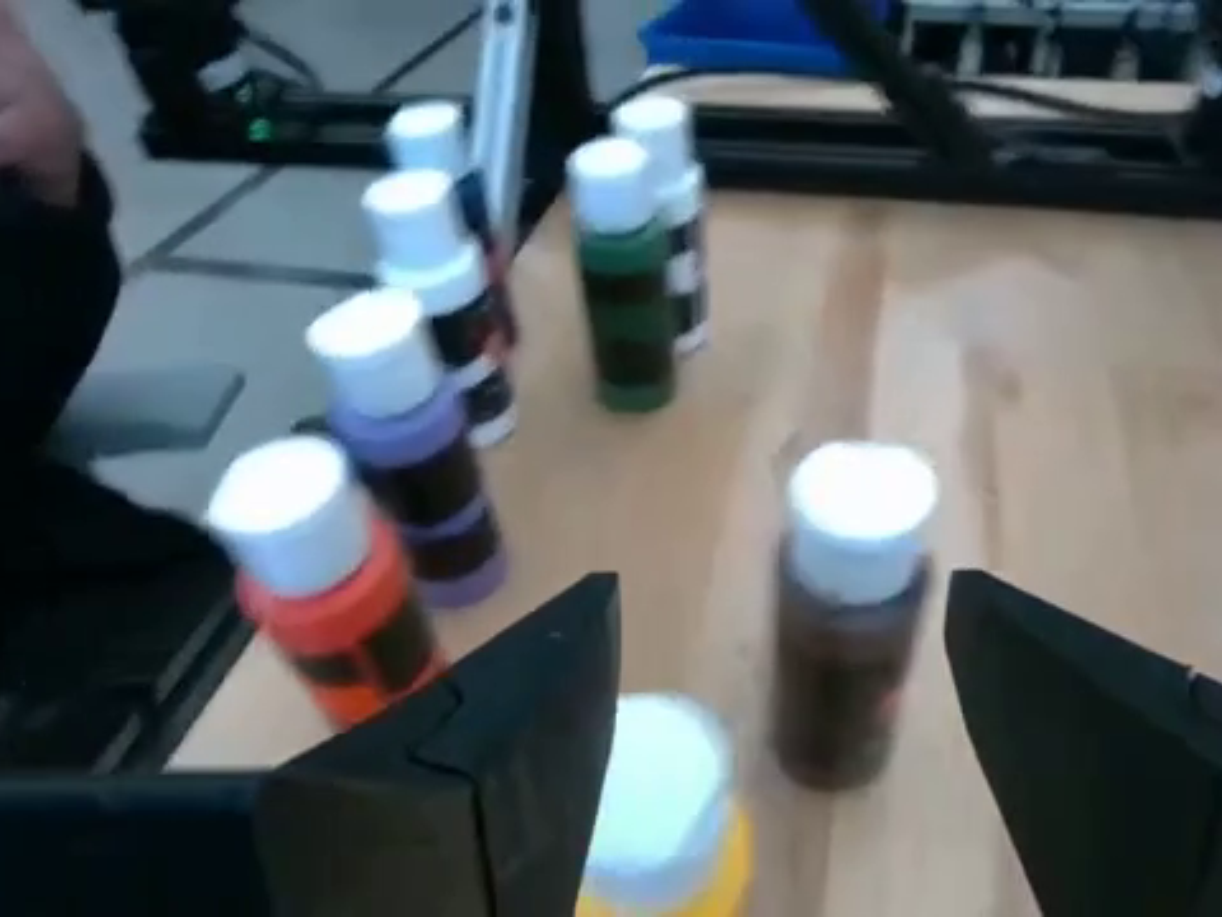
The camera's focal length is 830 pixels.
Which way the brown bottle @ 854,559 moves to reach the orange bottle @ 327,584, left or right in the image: left.
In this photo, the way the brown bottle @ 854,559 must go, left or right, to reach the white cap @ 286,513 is left.
